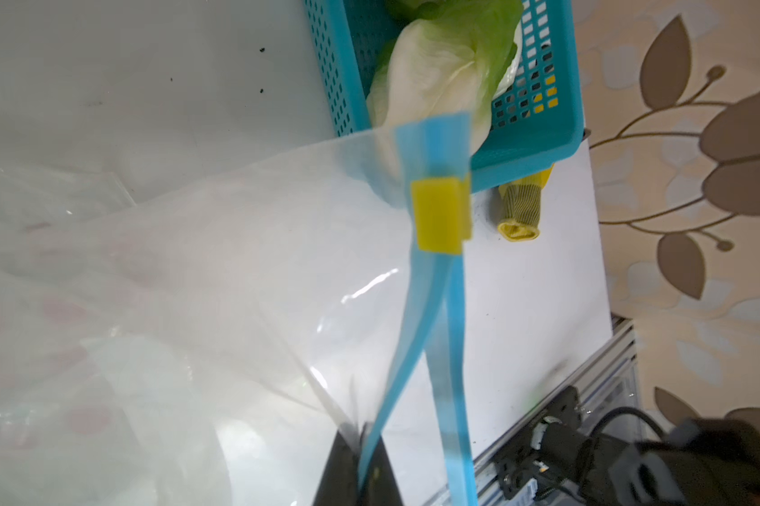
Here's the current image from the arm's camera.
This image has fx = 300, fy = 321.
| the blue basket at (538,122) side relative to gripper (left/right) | Right |
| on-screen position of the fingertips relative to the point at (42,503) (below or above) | Above |
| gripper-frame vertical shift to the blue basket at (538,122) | 74mm up |
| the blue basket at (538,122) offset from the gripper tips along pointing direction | 289mm |
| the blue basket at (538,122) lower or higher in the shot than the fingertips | Higher |
